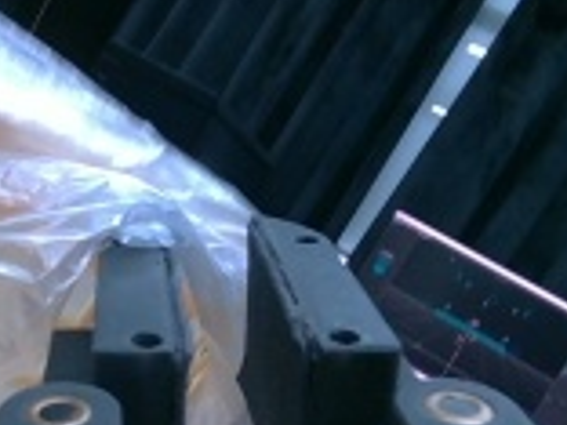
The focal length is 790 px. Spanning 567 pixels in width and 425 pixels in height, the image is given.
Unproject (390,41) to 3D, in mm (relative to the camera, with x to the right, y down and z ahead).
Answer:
(298, -496, 2406)

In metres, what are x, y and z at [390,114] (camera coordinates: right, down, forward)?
(0.293, -0.279, 2.360)

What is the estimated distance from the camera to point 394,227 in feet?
6.854

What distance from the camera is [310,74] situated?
2439 mm

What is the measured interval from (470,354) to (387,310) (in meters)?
0.219

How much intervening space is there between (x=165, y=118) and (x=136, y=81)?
10.3cm

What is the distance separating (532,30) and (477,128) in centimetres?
31.1

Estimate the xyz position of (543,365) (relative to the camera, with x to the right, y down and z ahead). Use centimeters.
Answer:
(60.0, 36.4, 199.1)

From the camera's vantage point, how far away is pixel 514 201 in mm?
2233

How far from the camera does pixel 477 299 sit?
2037 mm

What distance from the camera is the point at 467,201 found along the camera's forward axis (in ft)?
7.442

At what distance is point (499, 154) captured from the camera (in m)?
2.283

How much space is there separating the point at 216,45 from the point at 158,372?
246.9 centimetres

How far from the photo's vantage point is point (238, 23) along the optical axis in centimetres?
250.0

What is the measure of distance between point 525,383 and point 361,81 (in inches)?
37.47

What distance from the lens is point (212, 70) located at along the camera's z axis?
2.466 meters

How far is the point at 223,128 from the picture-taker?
1.822 meters
